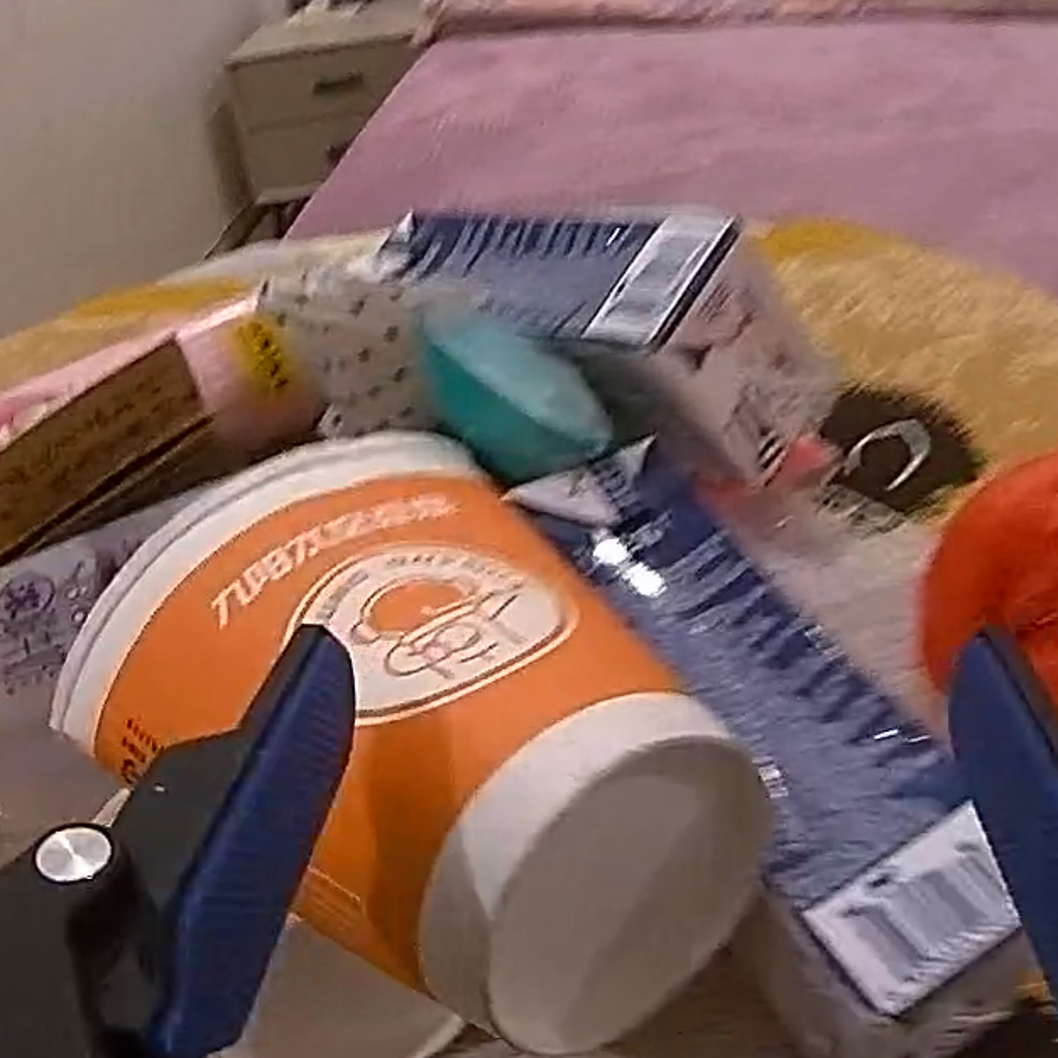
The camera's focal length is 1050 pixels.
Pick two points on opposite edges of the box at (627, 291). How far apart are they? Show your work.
Physical size ≈ 9.3 cm
Opposite edges: (512, 215), (822, 420)
Size in pixels = √((822 - 512)² + (420 - 215)²) = 372 px
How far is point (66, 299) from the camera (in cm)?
149.2
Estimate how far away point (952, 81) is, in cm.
118.9
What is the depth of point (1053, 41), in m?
1.346
